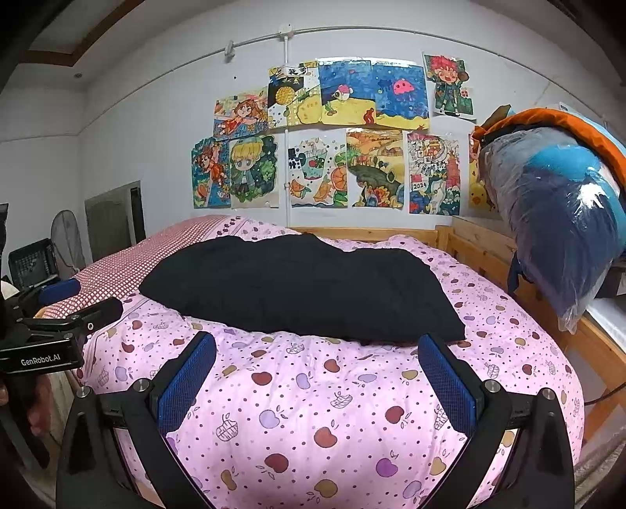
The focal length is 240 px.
Operator: the wooden bed rail seen at <485, 255> vs the garment seen at <297, 286>, which is further away
Robot: the wooden bed rail
Operator: Distance of the spot at <384, 282> from the lens?
Robot: roughly 0.343 metres
Operator: Quick one: depth of the spot at <288, 80>?
Robot: roughly 0.885 metres
Operator: Of the spot at <305, 318> and the spot at <396, 117>, is the latter farther from the camera? Return a boolean.
Robot: true
Operator: From the camera, how far is the spot at <188, 284>?
Robot: roughly 0.346 metres
Operator: depth from camera for the spot at <446, 327>
Robot: roughly 0.264 metres
Operator: Calculate the distance from the wooden bed rail seen at <485, 255> to the spot at <384, 282>.
Robot: roughly 0.497 metres
Operator: In three-dimensional space, how far apart are the spot at <305, 318> and the garment seen at <297, 286>?
Robot: roughly 0.044 metres
